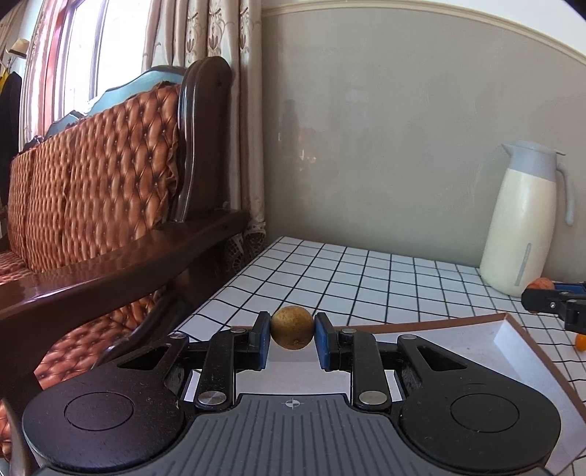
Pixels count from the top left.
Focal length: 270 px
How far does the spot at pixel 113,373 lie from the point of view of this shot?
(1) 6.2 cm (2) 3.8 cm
1
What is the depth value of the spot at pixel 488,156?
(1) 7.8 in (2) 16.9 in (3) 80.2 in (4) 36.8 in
2
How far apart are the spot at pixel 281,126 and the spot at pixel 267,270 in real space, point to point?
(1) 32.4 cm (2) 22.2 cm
1
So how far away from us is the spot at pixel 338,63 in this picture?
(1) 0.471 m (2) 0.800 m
1
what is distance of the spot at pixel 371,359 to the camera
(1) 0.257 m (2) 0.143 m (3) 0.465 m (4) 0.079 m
4
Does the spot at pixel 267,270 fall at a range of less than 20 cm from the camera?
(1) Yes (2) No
2
